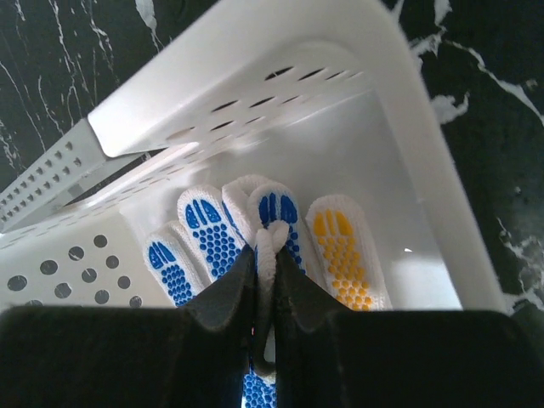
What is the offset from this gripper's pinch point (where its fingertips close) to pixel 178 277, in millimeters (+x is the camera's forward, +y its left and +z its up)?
(21, 45, -16)

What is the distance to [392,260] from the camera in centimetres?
14.2

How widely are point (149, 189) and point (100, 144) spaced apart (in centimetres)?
11.1

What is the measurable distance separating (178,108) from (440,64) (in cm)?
9.0

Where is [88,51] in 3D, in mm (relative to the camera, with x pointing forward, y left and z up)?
(180, 100, 85)

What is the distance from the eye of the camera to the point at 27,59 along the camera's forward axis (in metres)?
0.206

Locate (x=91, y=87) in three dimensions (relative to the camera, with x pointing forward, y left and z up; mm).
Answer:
(190, 104, 69)

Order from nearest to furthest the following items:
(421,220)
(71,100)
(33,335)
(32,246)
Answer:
(33,335), (421,220), (32,246), (71,100)

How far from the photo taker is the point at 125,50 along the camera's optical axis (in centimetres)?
16.8

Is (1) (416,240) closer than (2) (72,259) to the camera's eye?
Yes

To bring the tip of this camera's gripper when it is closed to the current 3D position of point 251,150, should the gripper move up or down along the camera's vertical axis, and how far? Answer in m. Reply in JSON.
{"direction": "up", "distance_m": 0.046}

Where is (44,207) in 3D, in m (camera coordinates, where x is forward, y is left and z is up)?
(0.105, 0.073, 0.000)

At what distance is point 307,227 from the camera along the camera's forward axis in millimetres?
146

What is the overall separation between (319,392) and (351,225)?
100mm

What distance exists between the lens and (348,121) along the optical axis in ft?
0.420

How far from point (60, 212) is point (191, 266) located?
62 mm

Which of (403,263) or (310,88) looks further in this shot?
(403,263)

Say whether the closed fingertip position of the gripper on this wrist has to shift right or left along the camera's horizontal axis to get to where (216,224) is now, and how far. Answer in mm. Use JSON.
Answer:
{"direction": "left", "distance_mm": 22}

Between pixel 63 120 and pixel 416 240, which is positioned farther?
pixel 63 120

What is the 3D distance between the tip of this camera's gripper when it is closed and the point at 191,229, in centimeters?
3.8

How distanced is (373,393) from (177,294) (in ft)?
0.522

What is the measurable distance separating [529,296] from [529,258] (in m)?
0.016

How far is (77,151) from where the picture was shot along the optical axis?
8.2cm

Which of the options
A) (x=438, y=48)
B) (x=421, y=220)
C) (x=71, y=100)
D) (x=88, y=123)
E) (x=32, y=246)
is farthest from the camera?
(x=71, y=100)

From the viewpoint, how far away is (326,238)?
0.459ft

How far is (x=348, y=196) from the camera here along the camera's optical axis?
13.9 centimetres

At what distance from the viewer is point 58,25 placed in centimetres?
18.3
